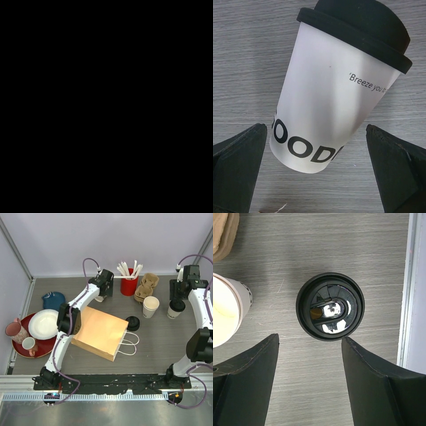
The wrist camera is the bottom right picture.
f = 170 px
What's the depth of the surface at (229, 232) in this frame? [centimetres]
23.1 centimetres.
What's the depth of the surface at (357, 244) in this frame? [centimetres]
31.5 centimetres.
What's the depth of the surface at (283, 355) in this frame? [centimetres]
34.7 centimetres.
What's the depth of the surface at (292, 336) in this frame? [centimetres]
34.0 centimetres.
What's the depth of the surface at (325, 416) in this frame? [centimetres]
39.6 centimetres.
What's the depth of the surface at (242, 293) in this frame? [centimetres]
22.7 centimetres.
